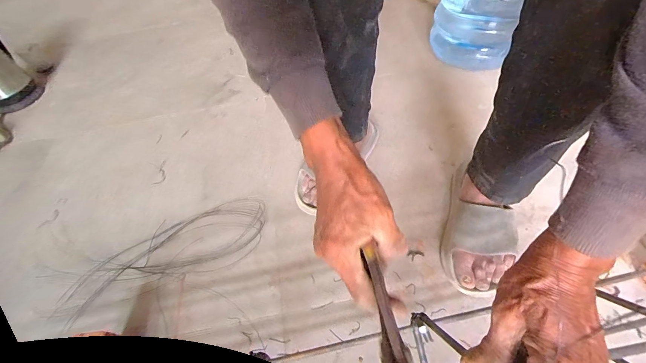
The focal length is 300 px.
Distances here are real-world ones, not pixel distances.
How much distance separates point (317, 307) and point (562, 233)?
37.8 cm

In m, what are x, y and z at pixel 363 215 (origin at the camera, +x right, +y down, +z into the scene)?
(0.033, 0.029, 0.249)

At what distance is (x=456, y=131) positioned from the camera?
71.5 centimetres

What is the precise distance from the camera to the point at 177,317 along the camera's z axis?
0.51 meters

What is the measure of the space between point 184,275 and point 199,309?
7.3cm

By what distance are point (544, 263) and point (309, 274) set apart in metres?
0.38

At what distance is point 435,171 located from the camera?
2.118 ft

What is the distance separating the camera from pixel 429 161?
66.4 cm

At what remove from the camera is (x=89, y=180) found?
71.7 cm

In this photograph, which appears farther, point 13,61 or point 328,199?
point 13,61

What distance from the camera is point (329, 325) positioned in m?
0.48

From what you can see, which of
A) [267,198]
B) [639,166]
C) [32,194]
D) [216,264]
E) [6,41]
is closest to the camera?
[639,166]

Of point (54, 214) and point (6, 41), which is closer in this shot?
point (54, 214)

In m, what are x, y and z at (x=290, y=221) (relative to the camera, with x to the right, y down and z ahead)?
(-0.065, 0.081, 0.600)

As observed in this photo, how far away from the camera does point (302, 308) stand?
50.5cm

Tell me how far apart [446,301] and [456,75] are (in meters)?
0.65

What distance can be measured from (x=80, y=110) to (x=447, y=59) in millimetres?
1063

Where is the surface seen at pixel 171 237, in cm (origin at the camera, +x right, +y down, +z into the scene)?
(-30.4, 11.3, 60.4)

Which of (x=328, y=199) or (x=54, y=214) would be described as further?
(x=54, y=214)

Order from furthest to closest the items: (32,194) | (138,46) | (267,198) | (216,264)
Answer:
(138,46)
(32,194)
(267,198)
(216,264)

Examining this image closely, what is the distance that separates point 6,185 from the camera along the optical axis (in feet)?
2.40

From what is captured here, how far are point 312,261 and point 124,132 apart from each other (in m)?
0.63

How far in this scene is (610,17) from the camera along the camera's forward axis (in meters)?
0.27
